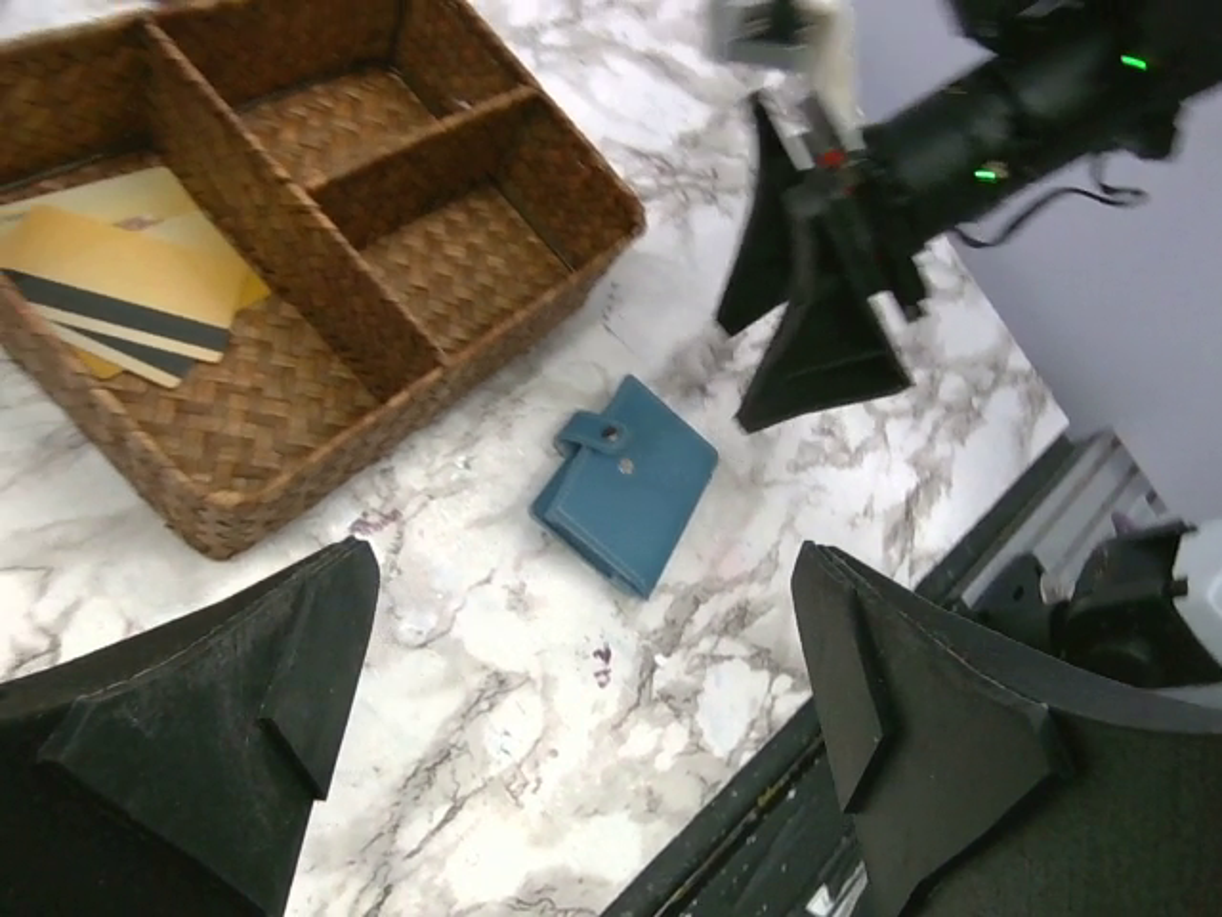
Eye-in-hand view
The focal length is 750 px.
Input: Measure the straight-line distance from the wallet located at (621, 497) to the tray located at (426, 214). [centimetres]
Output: 19.6cm
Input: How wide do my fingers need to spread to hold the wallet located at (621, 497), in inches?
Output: 3.3in
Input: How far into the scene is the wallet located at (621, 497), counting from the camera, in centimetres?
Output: 38.9cm
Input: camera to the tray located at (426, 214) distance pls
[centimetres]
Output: 42.2cm
